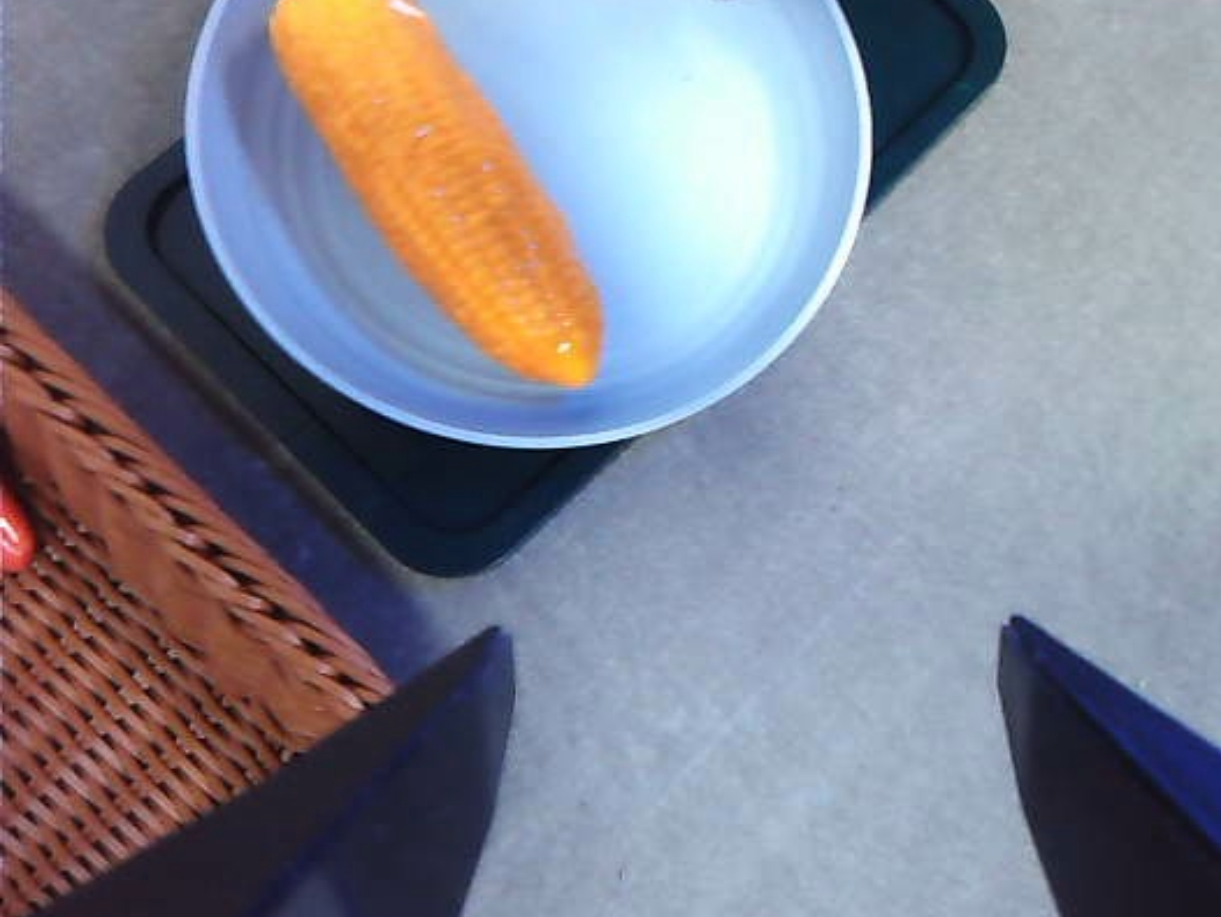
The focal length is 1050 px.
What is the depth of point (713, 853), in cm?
31.5
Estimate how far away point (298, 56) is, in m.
0.30
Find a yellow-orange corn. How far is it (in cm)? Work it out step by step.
Location: (437, 172)
Endpoints: (376, 224), (510, 137)
Apparent span = √((510 − 376)² + (224 − 137)²) = 160 px
Physical span ≈ 4.6 cm
Distance = focal length × physical span / apparent span = 1050 × 4.6 / 160 = 30.2 cm
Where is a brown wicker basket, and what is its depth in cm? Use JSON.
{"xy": [117, 653], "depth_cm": 29.9}
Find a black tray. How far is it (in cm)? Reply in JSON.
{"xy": [929, 49], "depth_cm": 37.5}
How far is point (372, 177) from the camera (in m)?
0.30
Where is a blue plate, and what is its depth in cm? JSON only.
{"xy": [699, 145], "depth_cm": 35.9}
